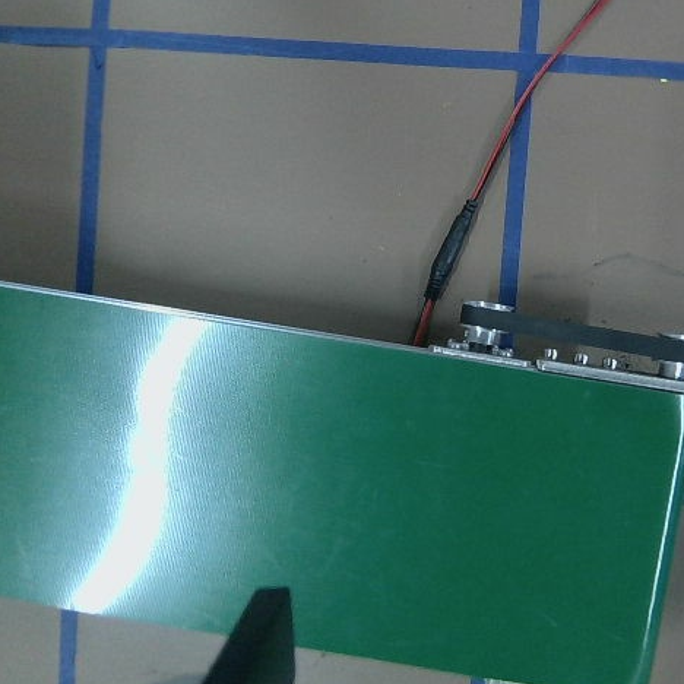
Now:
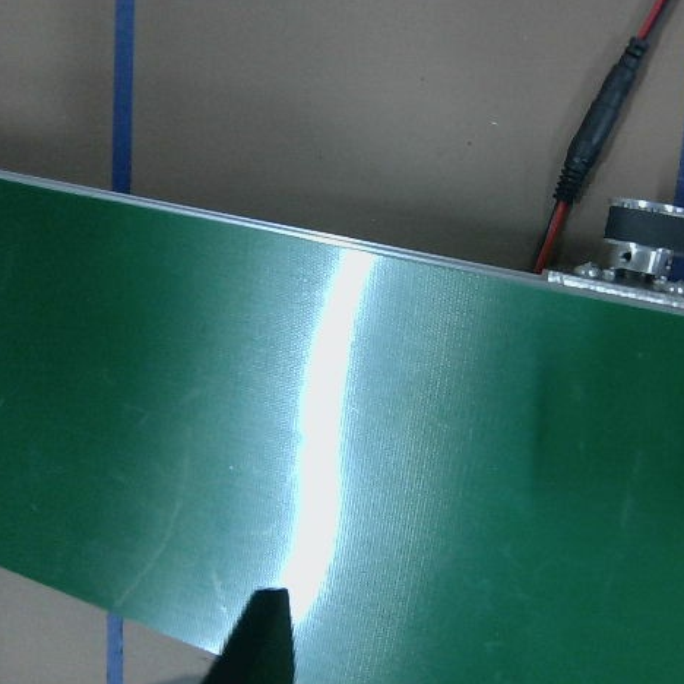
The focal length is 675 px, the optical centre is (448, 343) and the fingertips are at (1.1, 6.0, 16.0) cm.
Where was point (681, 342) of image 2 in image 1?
[500, 384]
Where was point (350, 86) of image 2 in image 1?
[276, 220]
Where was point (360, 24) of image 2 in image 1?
[282, 180]
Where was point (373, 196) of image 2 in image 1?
[297, 294]
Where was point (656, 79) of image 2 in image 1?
[483, 224]
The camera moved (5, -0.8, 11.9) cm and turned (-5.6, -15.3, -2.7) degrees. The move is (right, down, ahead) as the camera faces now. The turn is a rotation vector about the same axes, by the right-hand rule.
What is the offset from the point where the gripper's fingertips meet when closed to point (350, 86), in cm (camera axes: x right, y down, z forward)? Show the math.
Same point in image 1: (276, 220)
Lens distortion: small
With the camera's turn undone = (276, 220) rotated by (5.6, 15.3, 2.7) degrees = (466, 151)
Disparity in x = 466 − 350 = 116 px
Pixels from centre = 466 − 448 = 18 px
Depth = (focal length × move right − pixels from centre × move ahead) ÷ disparity = (675 × 5 − 18 × 11.9) ÷ 116 = (3375 − 214.2) ÷ 116 = 3160.8 ÷ 116 = 27.2 cm
Right of the camera = (x − centre x) × depth ÷ focal length = (350 − 448) × 27.2 ÷ 675 = -3.9 cm
Down from the camera = (y − centre y) × depth ÷ focal length = (86 − 343) × 27.2 ÷ 675 = -10.4 cm
From the fingertips = (right, down, depth) − fingertips = (-3.9, -10.4, 27.2) − (1.1, 6.0, 16.0) = (-5.0, -16.4, 11.2) cm
Between the fingers? no
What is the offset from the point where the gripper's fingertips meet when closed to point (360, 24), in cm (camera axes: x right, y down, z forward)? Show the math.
Same point in image 1: (282, 180)
Lens distortion: small
With the camera's turn undone = (282, 180) rotated by (5.6, 15.3, 2.7) degrees = (473, 110)
Disparity in x = 473 − 360 = 113 px
Pixels from centre = 473 − 448 = 25 px
Depth = (focal length × move right − pixels from centre × move ahead) ÷ disparity = (675 × 5 − 25 × 11.9) ÷ 113 = (3375 − 297.5) ÷ 113 = 3077.5 ÷ 113 = 27.2 cm
Right of the camera = (x − centre x) × depth ÷ focal length = (360 − 448) × 27.2 ÷ 675 = -3.5 cm
Down from the camera = (y − centre y) × depth ÷ focal length = (24 − 343) × 27.2 ÷ 675 = -12.9 cm
From the fingertips = (right, down, depth) − fingertips = (-3.5, -12.9, 27.2) − (1.1, 6.0, 16.0) = (-4.6, -18.9, 11.2) cm
Between the fingers? no
